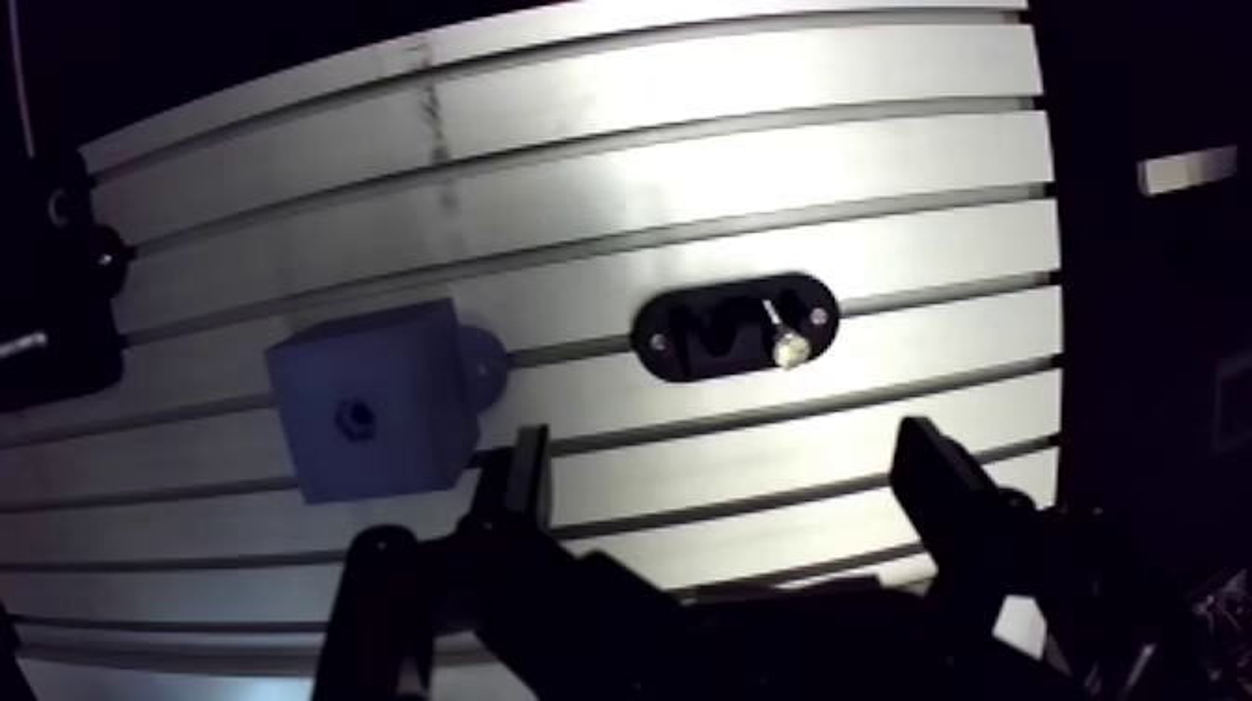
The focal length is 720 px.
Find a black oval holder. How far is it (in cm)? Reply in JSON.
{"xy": [694, 340], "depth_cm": 34.3}
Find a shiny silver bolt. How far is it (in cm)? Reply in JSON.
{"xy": [783, 340], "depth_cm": 30.5}
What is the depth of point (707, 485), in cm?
37.6
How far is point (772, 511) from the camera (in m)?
0.380
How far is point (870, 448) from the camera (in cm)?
37.1
